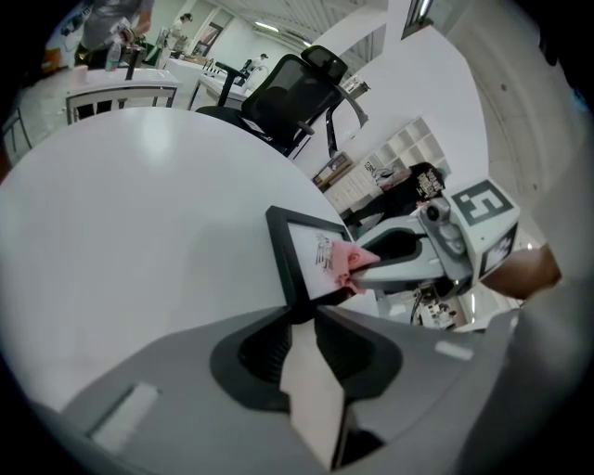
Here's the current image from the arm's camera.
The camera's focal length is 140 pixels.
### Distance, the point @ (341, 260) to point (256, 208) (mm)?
106 mm.

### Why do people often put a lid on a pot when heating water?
A lid traps heat and steam, so the water boils sooner.

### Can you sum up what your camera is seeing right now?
Two grippers are at the edge of a round white table, one holding a black-framed picture and the other pressing a pink cloth against it, with a workspace in the background.

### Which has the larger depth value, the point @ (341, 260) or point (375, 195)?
Point (375, 195).

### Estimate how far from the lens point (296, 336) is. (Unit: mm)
101 mm.

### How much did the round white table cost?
I can't tell from the image.

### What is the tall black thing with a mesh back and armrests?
It's an office chair.

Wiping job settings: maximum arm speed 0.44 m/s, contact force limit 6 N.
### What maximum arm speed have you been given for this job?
The maximum arm speed is 0.44 m/s.

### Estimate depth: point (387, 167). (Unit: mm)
1734 mm.

